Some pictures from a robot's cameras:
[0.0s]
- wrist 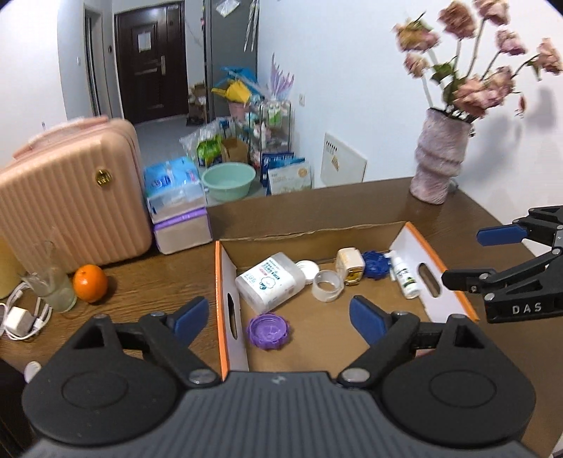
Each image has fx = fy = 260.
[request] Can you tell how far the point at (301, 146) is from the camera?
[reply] About 183.9 cm.
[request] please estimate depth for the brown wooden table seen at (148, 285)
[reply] It's about 38.9 cm away.
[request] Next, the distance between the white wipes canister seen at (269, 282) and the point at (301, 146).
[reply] approx 165.7 cm
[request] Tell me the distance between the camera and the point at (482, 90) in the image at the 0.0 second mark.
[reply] About 29.5 cm.
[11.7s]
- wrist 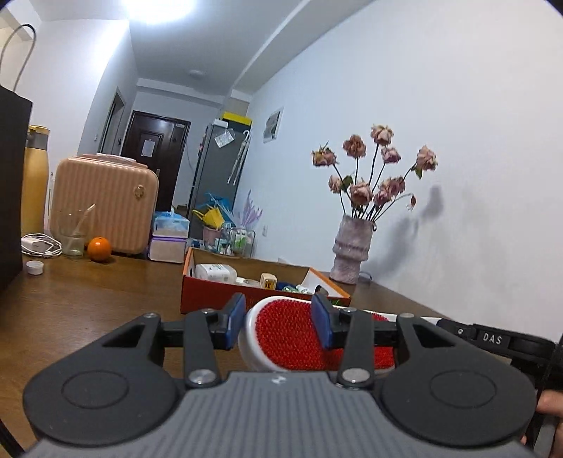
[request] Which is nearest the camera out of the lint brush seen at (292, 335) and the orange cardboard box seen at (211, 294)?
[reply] The lint brush, by the look of it.
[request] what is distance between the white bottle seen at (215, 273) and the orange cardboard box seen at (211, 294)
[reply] Approximately 14.3 cm.
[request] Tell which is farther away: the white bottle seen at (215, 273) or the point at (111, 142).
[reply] The point at (111, 142) is the farther one.
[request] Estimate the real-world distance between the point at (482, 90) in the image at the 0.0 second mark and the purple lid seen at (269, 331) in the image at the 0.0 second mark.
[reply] approx 51.4 cm
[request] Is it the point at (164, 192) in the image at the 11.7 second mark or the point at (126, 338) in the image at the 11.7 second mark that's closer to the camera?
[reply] Looks like the point at (126, 338) in the image at the 11.7 second mark.
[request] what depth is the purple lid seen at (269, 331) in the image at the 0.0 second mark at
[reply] Somewhere near 32.2 cm.
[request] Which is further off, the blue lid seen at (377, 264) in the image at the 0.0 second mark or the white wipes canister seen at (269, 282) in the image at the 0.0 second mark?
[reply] The blue lid.
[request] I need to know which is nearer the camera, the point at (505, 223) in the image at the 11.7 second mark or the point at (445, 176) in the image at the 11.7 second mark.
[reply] Closer: the point at (505, 223) in the image at the 11.7 second mark
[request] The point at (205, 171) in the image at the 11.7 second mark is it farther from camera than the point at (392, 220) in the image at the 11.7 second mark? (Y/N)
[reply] Y.
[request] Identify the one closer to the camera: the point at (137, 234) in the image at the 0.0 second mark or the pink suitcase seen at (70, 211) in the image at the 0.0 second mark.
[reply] The pink suitcase seen at (70, 211) in the image at the 0.0 second mark is closer.
